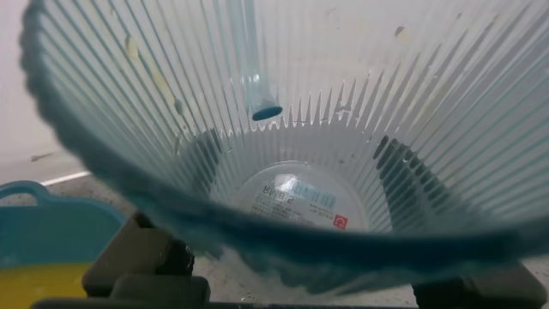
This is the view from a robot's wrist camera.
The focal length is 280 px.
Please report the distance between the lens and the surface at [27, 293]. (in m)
Roughly 0.24 m.

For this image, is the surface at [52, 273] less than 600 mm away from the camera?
Yep

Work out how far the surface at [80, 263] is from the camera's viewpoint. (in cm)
The camera is 25 cm from the surface at [80, 263].

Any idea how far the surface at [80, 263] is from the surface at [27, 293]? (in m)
About 0.05 m apart.

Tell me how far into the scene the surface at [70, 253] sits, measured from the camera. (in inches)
Around 10 in.

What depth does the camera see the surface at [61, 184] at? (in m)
It's 0.31 m away.

